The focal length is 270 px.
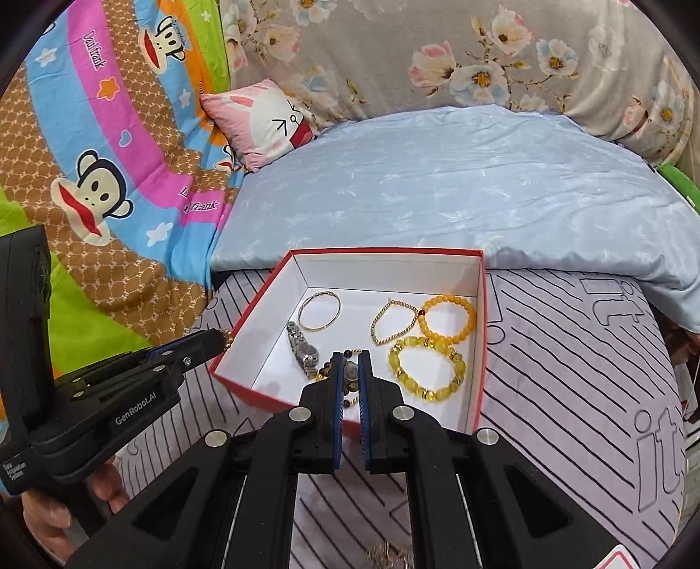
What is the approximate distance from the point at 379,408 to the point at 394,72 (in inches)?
41.42

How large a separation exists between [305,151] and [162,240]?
1.832ft

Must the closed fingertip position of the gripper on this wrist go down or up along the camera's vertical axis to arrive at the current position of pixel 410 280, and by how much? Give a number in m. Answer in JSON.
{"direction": "up", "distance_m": 0.052}

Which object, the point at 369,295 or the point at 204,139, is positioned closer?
the point at 369,295

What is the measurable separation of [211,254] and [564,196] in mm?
634

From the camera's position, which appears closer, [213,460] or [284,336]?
[213,460]

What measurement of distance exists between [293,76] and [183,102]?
47.1cm

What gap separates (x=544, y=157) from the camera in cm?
45.8

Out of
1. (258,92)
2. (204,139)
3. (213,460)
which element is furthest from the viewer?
(258,92)

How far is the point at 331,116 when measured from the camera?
920 mm

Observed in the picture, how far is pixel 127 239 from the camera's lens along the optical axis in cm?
38.3

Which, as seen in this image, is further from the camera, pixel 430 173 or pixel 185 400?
pixel 430 173

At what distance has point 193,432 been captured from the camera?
243mm

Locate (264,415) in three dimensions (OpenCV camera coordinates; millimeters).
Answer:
(-89, 124, 249)

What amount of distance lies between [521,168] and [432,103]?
1.917 feet

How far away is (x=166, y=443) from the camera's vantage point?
0.235m

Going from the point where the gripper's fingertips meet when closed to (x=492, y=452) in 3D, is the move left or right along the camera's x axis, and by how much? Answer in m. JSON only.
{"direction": "right", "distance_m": 0.035}

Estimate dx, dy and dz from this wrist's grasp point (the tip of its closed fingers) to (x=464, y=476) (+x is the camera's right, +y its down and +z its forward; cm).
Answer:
(3.0, 1.3, -7.2)

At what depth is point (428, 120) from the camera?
76.2 centimetres

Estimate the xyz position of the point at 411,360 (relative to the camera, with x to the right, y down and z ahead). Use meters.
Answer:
(0.059, 0.064, 0.254)

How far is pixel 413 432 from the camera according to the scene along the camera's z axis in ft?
0.213

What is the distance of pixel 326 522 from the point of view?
0.532 feet

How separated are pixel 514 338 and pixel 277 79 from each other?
1.157 m

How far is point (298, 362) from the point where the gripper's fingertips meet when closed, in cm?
16.9

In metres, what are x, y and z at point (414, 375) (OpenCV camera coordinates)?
(0.059, 0.076, 0.242)

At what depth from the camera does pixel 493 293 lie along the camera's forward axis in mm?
283

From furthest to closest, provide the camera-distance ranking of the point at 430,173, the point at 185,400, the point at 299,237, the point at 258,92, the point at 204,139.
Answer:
1. the point at 258,92
2. the point at 204,139
3. the point at 430,173
4. the point at 299,237
5. the point at 185,400
